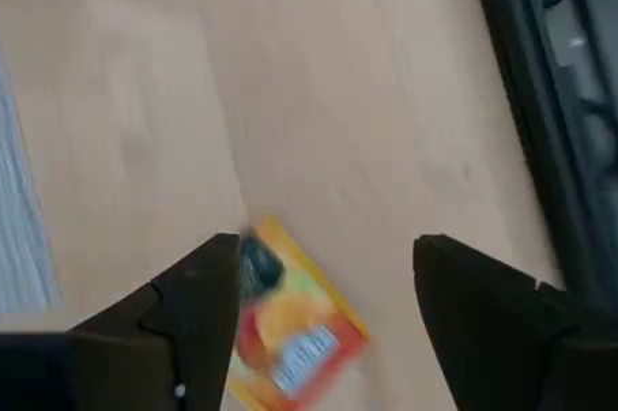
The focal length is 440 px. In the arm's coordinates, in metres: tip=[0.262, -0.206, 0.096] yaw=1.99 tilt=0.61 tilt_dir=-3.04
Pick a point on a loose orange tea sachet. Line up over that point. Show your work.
Loose orange tea sachet: at (290, 328)
Spot straight below the gripper: (261, 254)
Gap right in the picture ≈ 0.014 m
Gap up in the picture ≈ -0.034 m
Picture right, in the arm's axes = (cos(yaw), sin(yaw)) = (cos(1.99), sin(1.99)) = (-0.407, 0.913)
Picture up, in the arm's axes = (-sin(yaw), cos(yaw)) = (-0.913, -0.407)
Move = gap right · picture right + gap up · picture up = 0.014 · (-0.407, 0.913) + (-0.034) · (-0.913, -0.407) = (0.025, 0.027) m
New position = tip + move = (0.262, -0.206) + (0.025, 0.027) = (0.287, -0.179) m
Length of the move = √(0.025² + 0.027²) = 0.037 m
Lined up to begin with (within 0.02 m)? 0.037 ≥ 0.02, so no
